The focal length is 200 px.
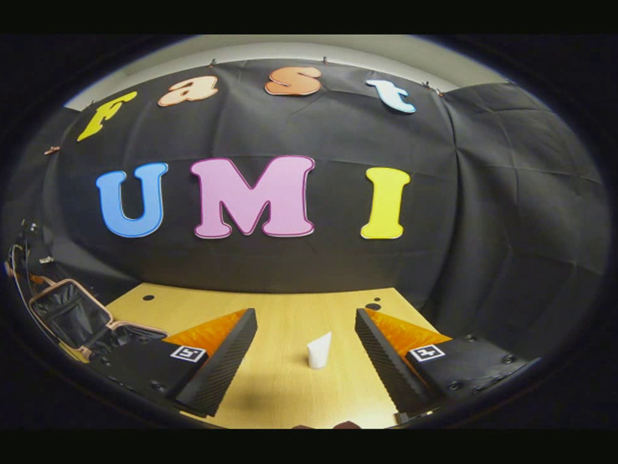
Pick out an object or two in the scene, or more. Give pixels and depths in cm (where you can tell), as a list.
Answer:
- tabletop [277, 310]: 59.5 cm
- small white skin care tube [319, 349]: 30.2 cm
- open suitcase [73, 316]

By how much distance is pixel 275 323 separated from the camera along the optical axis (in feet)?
1.719

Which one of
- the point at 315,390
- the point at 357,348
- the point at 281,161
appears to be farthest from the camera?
the point at 281,161

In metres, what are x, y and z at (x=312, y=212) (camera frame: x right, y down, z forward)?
(0.011, -0.069, 0.603)

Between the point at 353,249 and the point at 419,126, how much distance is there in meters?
0.641

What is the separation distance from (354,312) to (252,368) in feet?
1.284

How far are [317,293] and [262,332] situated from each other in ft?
0.960

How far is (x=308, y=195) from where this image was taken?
23.07 inches

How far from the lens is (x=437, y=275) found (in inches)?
29.50

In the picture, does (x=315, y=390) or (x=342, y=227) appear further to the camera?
(x=342, y=227)

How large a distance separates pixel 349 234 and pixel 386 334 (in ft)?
1.830

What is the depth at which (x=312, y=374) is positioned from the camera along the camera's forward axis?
317 millimetres

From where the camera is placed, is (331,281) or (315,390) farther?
(331,281)

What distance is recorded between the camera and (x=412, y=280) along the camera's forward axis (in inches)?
29.21

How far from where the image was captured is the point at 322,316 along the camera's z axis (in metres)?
0.568

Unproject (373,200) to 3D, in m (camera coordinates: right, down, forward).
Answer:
(0.212, -0.120, 0.617)

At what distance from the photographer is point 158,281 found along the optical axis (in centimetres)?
60.7

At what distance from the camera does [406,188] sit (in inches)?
24.25
